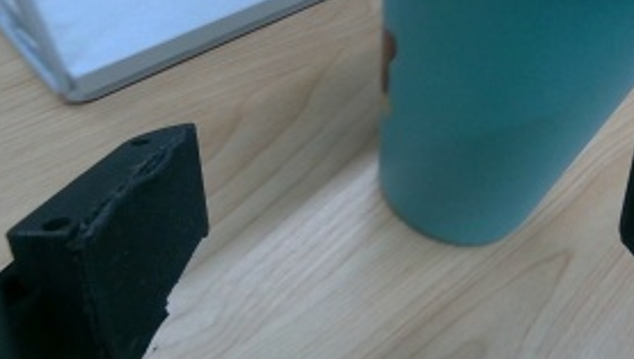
**Question:** Estimate the camera's range to the spot at (209, 8).
(A) 37.8 in (B) 9.6 in (C) 19.0 in (D) 75.2 in
**Answer:** B

**Question:** Camera distance of the spot at (461, 341)?
(A) 1.8 in (B) 11.5 in (C) 6.2 in (D) 3.3 in
**Answer:** C

**Question:** i need the depth for the spot at (564, 222)
(A) 7.2 in (B) 11.9 in (C) 4.4 in
**Answer:** A

**Question:** camera to the spot at (438, 314) longer than camera to the spot at (211, 94)?
(A) Yes (B) No
**Answer:** B

**Question:** The spot at (410, 277) closer than the spot at (156, 120)?
(A) No (B) Yes
**Answer:** B

